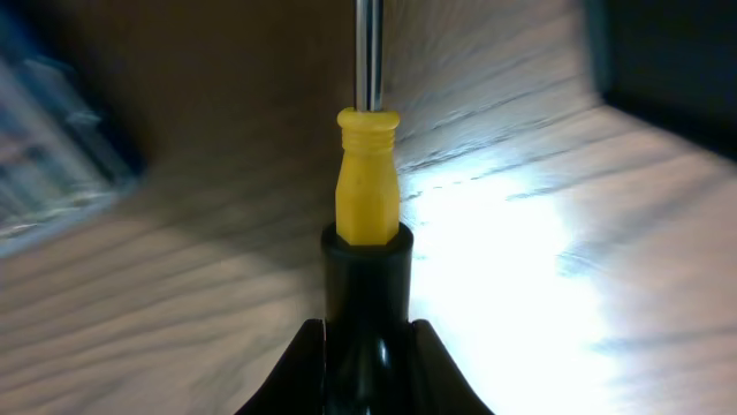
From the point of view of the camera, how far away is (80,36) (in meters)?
0.078

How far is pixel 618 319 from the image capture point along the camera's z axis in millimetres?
121

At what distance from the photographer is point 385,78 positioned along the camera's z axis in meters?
0.084

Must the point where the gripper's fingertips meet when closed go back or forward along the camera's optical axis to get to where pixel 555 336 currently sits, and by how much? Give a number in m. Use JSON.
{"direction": "forward", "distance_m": 0.029}

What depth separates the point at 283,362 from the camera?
6.9 cm

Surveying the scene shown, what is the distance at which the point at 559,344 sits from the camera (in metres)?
0.126

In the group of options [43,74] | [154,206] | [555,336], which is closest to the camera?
[43,74]

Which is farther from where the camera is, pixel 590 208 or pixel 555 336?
pixel 555 336

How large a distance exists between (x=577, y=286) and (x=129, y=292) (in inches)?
5.33

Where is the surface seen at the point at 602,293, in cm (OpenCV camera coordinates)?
(7.2, 2.7, 11.6)

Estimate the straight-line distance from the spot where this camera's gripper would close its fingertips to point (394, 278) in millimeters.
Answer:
28

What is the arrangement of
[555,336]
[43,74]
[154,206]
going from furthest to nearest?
[555,336] → [154,206] → [43,74]

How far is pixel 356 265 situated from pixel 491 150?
45mm

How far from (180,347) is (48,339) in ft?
0.134

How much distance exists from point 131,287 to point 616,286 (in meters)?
0.147

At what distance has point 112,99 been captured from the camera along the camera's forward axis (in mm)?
84

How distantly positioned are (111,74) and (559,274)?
5.01 inches

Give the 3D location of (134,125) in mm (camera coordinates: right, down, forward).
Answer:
(-56, -19, 87)

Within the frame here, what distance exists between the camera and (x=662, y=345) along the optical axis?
0.128 metres

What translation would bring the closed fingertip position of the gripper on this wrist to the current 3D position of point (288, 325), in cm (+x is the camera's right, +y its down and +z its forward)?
(-2.5, 0.4, 2.3)

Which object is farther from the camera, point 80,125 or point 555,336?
point 555,336

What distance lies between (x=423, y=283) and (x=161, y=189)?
76 mm

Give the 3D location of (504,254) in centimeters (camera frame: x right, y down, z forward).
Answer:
(3.8, 1.3, 10.7)

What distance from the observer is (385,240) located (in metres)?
0.078

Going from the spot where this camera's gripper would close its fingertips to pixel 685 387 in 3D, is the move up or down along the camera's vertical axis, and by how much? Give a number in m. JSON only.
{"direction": "down", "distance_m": 0.034}

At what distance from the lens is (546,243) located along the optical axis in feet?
0.347
